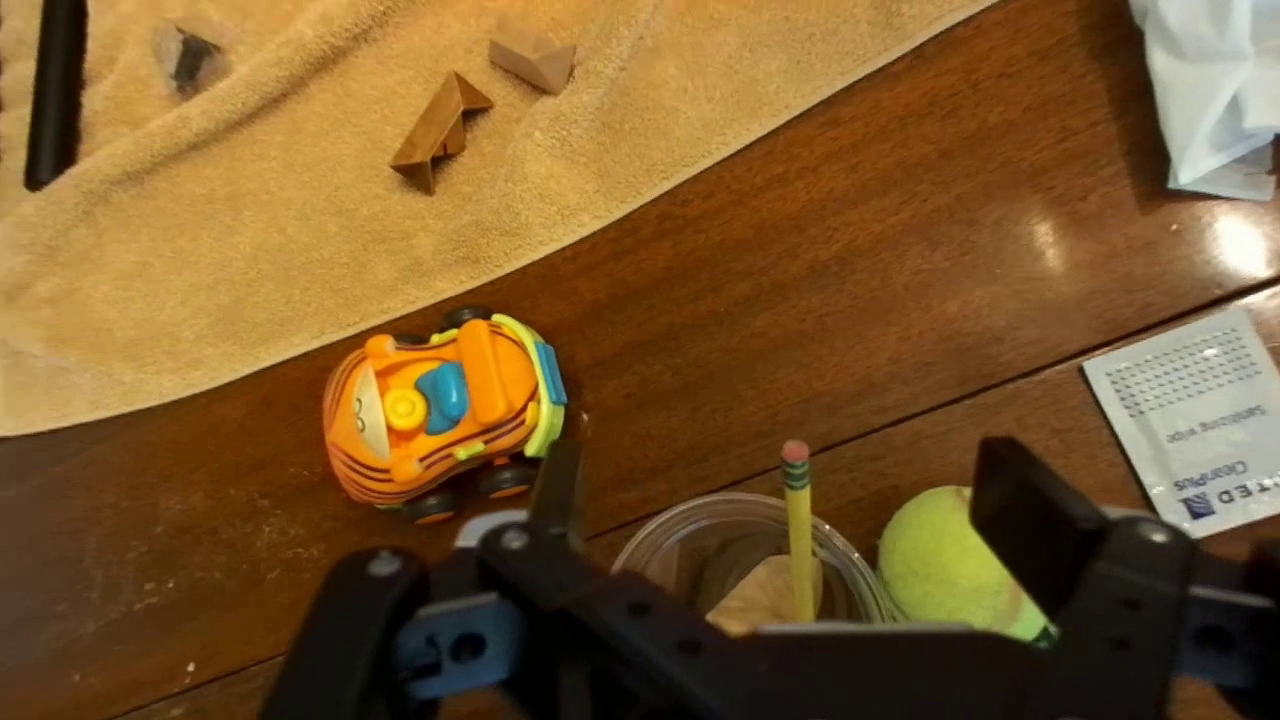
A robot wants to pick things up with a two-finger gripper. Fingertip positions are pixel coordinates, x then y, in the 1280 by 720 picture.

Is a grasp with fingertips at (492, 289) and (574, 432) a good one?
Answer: No

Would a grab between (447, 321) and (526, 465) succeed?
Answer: Yes

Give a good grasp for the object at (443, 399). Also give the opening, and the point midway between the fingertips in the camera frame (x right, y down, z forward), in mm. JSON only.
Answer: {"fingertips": [[412, 317], [464, 491]], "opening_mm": 90, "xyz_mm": [-99, 18, 351]}

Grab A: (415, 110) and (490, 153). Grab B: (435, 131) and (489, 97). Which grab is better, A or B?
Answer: A

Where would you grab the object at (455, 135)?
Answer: [[394, 197], [484, 66]]

